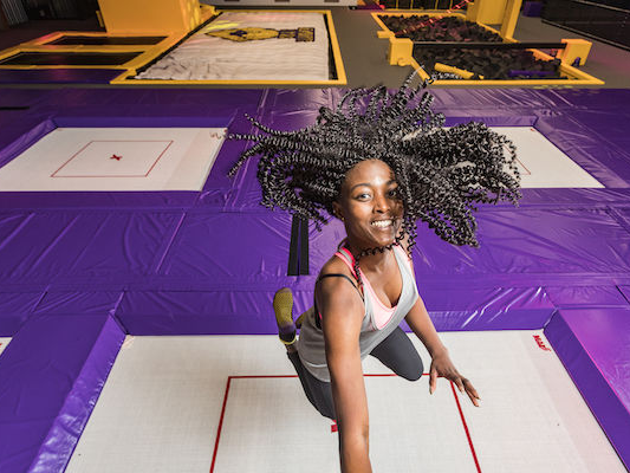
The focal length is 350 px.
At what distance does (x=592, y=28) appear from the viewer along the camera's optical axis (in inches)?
285

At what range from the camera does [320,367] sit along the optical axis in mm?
1228

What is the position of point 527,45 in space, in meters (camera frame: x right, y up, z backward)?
(3.50, 3.14, -5.70)

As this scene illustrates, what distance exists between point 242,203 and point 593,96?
452 cm

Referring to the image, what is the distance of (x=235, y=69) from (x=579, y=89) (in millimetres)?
4635

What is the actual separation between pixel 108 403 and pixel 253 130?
2616mm

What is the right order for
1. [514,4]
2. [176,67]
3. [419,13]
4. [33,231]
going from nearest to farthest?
[33,231]
[176,67]
[514,4]
[419,13]

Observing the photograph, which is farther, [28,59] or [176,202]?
[28,59]

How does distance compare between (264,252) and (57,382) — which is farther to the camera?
(264,252)

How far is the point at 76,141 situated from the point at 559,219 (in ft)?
14.3

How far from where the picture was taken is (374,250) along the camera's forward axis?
100cm

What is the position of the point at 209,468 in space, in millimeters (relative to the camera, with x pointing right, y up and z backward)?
(-424, -941, -1449)

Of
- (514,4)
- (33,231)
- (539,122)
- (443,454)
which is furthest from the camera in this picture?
(514,4)

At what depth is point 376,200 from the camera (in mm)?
931

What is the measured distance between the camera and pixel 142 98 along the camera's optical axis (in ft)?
14.0

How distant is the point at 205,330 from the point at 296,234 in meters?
0.81

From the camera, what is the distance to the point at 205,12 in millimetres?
8863

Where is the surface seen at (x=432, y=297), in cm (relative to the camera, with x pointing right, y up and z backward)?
(64, -33, -190)

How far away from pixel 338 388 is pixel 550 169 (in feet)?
10.3

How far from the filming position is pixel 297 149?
43.5 inches

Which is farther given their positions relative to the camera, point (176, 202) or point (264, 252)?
point (176, 202)

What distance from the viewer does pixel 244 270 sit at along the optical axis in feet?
6.85

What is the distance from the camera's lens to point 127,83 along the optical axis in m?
4.65
